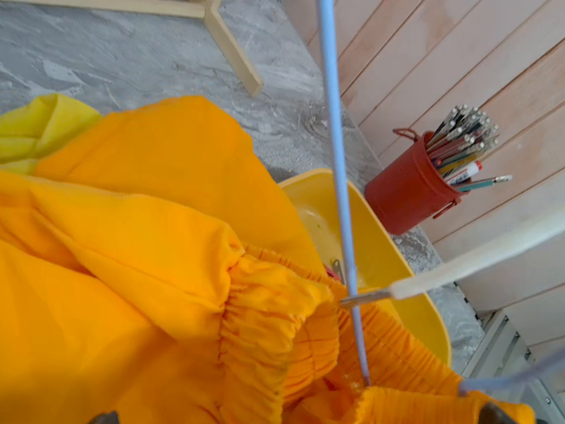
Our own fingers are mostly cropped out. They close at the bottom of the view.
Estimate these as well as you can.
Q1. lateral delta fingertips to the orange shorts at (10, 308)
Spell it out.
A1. nine centimetres left

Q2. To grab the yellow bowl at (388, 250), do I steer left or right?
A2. right

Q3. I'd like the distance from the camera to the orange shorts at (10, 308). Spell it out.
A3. eleven centimetres

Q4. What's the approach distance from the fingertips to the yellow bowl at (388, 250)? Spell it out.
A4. thirty centimetres

